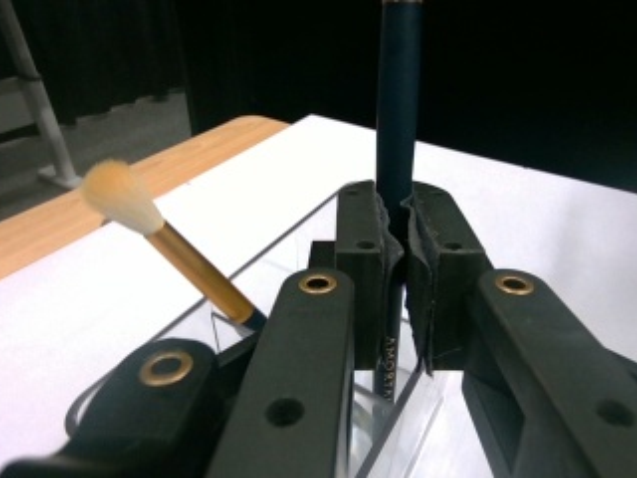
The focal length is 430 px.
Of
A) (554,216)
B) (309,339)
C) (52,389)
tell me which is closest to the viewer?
(309,339)

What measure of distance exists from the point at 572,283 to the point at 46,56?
2263 millimetres

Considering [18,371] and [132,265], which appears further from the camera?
[132,265]

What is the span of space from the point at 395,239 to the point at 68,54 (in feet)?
7.680

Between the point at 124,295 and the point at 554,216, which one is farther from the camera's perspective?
the point at 554,216

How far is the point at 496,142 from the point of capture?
2.290 feet

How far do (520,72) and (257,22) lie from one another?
62.3 cm

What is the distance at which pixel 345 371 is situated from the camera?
0.188 feet

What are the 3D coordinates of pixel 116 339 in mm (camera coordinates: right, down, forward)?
(-109, 55, 245)

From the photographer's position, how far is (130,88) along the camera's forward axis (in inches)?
89.34

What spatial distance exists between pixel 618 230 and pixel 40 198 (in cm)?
177.9

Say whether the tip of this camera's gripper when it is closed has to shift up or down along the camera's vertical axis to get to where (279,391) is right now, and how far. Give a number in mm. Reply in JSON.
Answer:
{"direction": "down", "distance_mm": 17}

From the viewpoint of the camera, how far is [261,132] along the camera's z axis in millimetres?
524

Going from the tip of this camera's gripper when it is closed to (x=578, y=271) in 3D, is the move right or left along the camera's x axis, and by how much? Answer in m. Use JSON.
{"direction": "right", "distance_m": 0.165}

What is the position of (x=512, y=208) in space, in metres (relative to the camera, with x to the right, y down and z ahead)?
(0.169, -0.027, 0.361)

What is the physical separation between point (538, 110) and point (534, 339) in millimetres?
684

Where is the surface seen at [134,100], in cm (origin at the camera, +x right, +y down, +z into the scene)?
(-93.5, -71.0, 230.5)

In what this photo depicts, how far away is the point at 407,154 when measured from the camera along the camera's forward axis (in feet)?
0.322

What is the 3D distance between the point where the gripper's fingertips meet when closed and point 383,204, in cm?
1.4

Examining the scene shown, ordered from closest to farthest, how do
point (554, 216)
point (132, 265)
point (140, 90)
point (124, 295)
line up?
point (124, 295)
point (132, 265)
point (554, 216)
point (140, 90)

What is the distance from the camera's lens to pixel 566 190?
0.388 meters

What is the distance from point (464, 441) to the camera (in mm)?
193

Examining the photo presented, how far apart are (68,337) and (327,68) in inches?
31.04

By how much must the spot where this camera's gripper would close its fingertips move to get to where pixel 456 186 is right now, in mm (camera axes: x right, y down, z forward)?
(108, -51, 280)

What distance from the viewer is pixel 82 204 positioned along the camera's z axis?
0.391m

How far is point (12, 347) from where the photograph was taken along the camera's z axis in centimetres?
24.0

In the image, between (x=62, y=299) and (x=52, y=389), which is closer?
(x=52, y=389)
